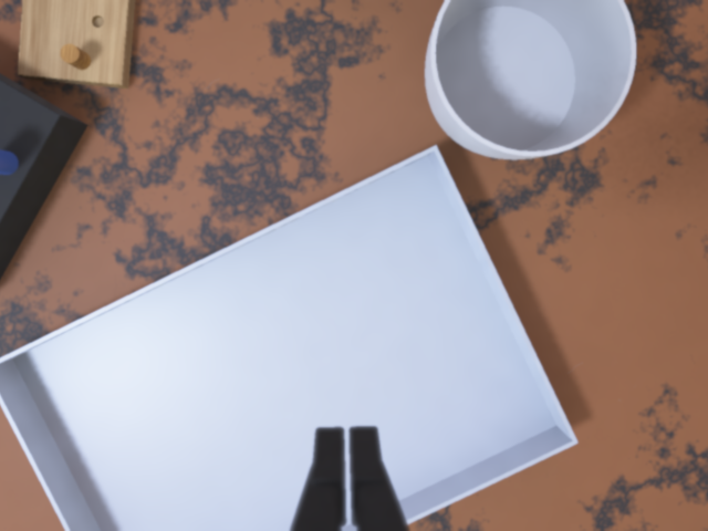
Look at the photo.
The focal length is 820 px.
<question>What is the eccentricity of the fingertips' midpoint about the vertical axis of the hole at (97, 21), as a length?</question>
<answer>About 20 cm</answer>
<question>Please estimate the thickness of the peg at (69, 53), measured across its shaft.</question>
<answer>About 1 cm</answer>
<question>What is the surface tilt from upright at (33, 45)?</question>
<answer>About 90 degrees</answer>
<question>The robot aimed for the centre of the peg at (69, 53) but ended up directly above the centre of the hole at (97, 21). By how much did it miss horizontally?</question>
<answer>About 2 cm</answer>
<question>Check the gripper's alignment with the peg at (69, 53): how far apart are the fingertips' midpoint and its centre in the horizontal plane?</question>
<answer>About 19 cm</answer>
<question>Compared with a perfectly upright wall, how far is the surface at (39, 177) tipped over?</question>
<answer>About 0 degrees</answer>
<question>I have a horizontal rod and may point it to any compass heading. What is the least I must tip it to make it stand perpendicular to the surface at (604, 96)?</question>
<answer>About 2 degrees</answer>
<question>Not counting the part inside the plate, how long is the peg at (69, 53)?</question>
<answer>About 2 cm</answer>
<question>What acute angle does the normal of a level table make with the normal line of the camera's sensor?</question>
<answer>About 3 degrees</answer>
